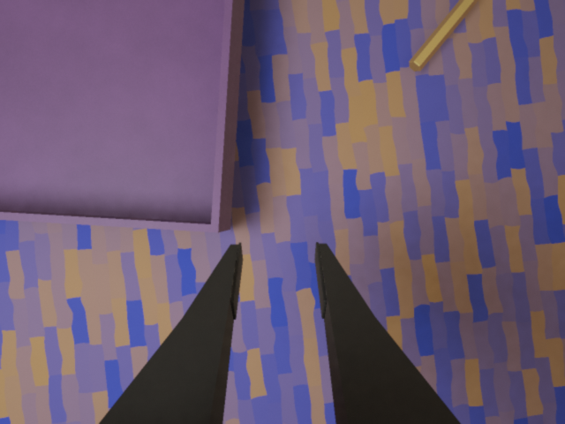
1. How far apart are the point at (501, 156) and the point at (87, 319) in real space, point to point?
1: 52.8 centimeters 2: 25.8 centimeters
2
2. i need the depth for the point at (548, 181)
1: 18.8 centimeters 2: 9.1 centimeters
1
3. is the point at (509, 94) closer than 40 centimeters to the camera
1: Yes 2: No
1
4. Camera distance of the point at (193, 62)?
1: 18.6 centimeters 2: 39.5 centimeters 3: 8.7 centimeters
1
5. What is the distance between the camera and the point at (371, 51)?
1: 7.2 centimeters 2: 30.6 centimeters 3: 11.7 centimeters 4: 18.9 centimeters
4
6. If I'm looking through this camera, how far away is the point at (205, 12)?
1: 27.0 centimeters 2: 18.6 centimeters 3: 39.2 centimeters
2
